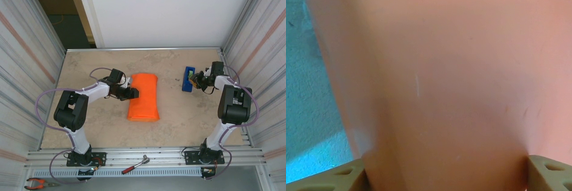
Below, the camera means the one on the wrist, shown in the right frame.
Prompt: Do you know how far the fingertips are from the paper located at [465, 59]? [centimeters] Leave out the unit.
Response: 5.0

